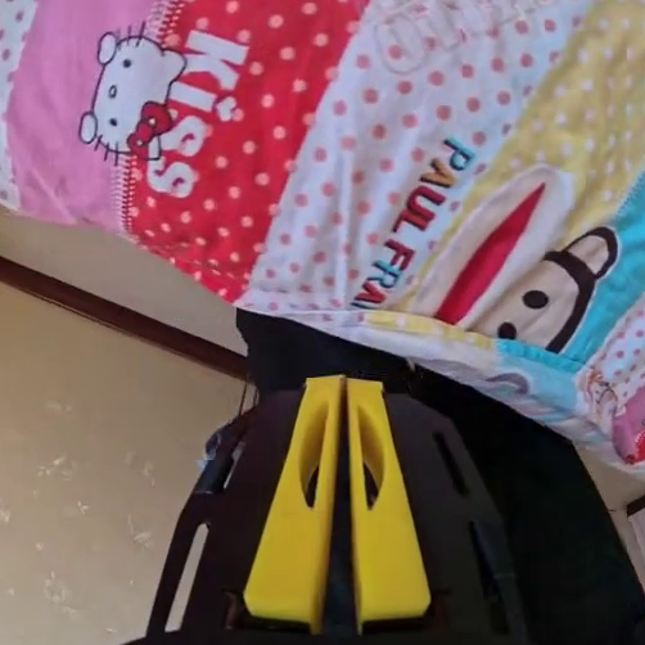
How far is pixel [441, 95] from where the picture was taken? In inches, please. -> 6.9 inches
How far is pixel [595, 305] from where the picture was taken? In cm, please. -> 24.8 centimetres
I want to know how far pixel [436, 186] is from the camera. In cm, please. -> 20.4 centimetres
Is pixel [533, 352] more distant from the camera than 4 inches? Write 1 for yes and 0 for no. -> 1
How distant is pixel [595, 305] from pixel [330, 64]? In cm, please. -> 26.0 centimetres
